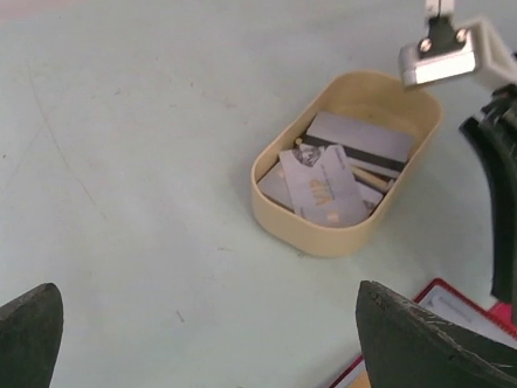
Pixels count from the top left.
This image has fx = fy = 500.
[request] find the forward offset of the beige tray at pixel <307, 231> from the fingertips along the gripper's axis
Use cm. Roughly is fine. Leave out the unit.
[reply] 15
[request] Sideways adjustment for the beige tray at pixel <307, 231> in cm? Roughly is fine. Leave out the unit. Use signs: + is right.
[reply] +7
